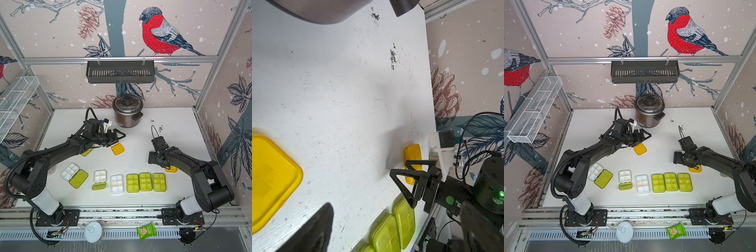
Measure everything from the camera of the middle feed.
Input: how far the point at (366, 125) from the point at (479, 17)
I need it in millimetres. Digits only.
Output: 582
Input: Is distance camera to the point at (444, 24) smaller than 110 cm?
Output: Yes.
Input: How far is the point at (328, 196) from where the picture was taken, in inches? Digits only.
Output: 8.9
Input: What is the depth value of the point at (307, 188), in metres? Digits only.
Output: 0.204
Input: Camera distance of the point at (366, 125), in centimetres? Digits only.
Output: 29.1
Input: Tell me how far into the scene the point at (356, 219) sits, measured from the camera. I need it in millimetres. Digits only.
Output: 262
